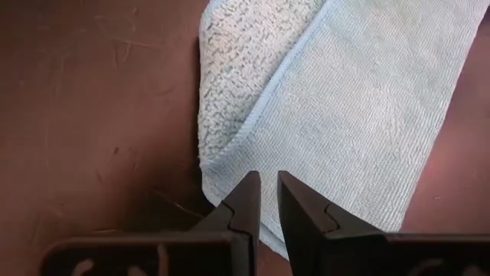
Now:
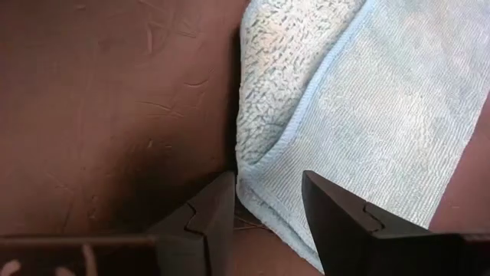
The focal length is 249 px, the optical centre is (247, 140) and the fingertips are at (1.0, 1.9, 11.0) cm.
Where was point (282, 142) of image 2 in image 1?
[240, 136]
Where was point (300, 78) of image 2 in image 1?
[261, 76]
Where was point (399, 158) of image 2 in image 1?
[371, 148]
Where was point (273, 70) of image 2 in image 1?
[230, 69]
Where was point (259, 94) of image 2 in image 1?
[217, 92]
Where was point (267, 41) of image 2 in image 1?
[222, 41]
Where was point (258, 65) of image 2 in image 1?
[214, 65]
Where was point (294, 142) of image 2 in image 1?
[254, 136]
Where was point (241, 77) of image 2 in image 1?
[200, 79]
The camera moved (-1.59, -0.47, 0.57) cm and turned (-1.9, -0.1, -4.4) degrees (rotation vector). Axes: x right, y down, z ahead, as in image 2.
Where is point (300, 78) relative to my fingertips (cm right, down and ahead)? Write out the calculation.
In image 1: (261, 76)
Lens distortion: small
Corrected for the turn = (261, 76) rotated by (1.9, 0.1, 4.4) degrees = (267, 68)
Parallax in x = 267 - 300 = -33 px
Pixels from centre = 267 - 247 = 20 px
Depth = (focal length × move right - pixels from centre × move ahead) / parallax = (249 × (-1.59) - 20 × 0.57) / (-33) = (-395.91 - 11.4) / (-33) = -407.31 / (-33) = 12.3 cm
Right of the camera = (x - centre x) × depth / focal length = (300 - 247) × 12.3 / 249 = 2.6 cm
Down from the camera = (y - centre y) × depth / focal length = (78 - 140) × 12.3 / 249 = -3.1 cm
From the fingertips = (right, down, depth) - fingertips = (2.6, -3.1, 12.3) - (1.0, 1.9, 11.0) = (1.6, -5.0, 1.3) cm
If I closed now, would that point be between the fingertips? no
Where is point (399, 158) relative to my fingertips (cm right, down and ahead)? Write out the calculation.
In image 1: (371, 148)
Lens distortion: small
Corrected for the turn = (371, 148) rotated by (1.9, 0.1, 4.4) degrees = (371, 149)
Parallax in x = 371 - 399 = -28 px
Pixels from centre = 371 - 247 = 124 px
Depth = (focal length × move right - pixels from centre × move ahead) / parallax = (249 × (-1.59) - 124 × 0.57) / (-28) = (-395.91 - 70.68) / (-28) = -466.59 / (-28) = 16.7 cm
Right of the camera = (x - centre x) × depth / focal length = (399 - 247) × 16.7 / 249 = 10.2 cm
Down from the camera = (y - centre y) × depth / focal length = (158 - 140) × 16.7 / 249 = 1.2 cm
From the fingertips = (right, down, depth) - fingertips = (10.2, 1.2, 16.7) - (1.0, 1.9, 11.0) = (9.2, -0.7, 5.7) cm
If I closed now, would that point be between the fingertips? no
